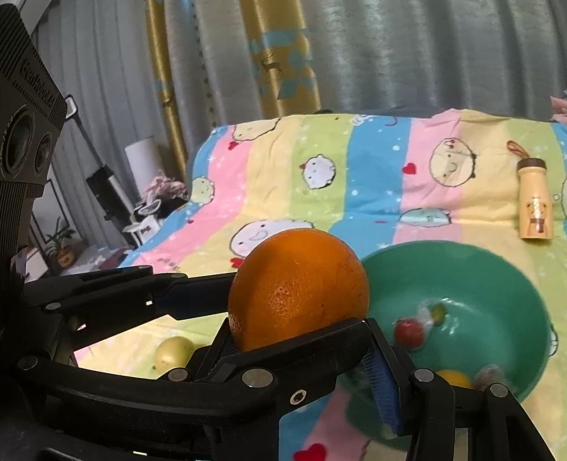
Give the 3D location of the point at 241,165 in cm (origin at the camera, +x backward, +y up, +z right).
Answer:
(-65.3, 16.2, -10.4)

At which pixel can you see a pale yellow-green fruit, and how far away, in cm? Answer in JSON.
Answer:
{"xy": [173, 350], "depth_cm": 24.8}

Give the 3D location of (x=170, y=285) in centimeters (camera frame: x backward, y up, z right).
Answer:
(-11.1, -2.4, -5.1)

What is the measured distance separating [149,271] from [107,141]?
169.6 centimetres

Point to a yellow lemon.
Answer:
(454, 378)

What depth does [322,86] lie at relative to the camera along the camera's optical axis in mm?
881

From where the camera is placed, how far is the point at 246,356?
0.061 metres

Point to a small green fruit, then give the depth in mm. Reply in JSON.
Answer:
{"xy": [437, 312], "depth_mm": 248}

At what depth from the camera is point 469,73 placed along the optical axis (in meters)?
0.637

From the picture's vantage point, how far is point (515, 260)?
0.956 feet

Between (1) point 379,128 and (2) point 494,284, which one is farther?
(1) point 379,128

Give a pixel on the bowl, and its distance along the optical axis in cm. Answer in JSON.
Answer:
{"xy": [497, 288], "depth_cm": 20.6}

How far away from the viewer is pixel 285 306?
8.8 cm

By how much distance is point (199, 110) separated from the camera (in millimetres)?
1046

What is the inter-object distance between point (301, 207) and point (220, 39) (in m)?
0.861

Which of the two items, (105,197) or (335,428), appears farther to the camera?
(105,197)

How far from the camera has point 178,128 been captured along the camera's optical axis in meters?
1.121

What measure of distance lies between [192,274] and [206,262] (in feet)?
0.125

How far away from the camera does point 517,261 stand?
0.288 metres

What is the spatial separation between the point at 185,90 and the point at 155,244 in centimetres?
74.8

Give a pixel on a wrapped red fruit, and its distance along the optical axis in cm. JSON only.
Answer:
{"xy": [408, 333], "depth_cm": 22.9}

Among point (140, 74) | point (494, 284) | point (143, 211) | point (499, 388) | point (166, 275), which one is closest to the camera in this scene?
point (499, 388)
